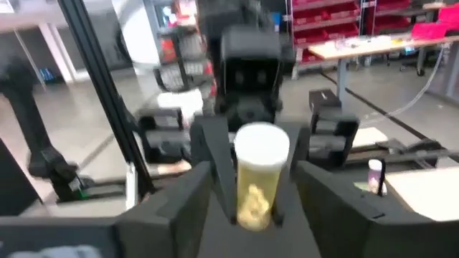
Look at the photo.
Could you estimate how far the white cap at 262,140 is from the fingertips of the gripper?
It's 1.7 centimeters.

